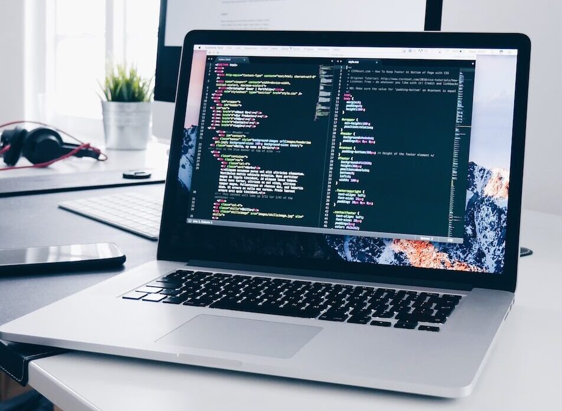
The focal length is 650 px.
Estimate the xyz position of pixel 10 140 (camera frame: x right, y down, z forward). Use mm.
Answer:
(-583, -141, 1394)

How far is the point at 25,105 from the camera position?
3336 millimetres

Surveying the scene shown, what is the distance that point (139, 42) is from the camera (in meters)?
2.91

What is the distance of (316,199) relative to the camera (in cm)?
67

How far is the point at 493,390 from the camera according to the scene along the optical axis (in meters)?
0.42

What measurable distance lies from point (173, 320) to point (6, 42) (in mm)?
3217

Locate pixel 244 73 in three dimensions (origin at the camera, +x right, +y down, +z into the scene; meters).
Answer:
(-0.04, -0.15, 0.71)

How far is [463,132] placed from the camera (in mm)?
636

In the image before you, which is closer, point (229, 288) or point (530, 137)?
point (229, 288)

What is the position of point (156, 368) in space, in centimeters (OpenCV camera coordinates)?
(-9, 11, 45)

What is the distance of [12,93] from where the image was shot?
3.34 meters

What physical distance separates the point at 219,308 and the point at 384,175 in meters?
0.22

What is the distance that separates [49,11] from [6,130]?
6.92 feet

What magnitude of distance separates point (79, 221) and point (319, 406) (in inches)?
22.9

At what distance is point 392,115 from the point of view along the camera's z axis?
25.8 inches

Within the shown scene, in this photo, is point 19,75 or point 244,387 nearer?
point 244,387

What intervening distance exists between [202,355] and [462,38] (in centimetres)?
42

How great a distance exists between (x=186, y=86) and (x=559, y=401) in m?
0.50

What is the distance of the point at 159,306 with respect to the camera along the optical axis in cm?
54

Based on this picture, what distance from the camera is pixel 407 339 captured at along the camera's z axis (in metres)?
0.47

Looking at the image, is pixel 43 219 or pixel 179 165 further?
pixel 43 219

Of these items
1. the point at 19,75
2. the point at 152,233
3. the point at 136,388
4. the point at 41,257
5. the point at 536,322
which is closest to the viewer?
the point at 136,388

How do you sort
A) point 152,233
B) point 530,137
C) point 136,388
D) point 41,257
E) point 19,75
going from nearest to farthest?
point 136,388
point 41,257
point 152,233
point 530,137
point 19,75
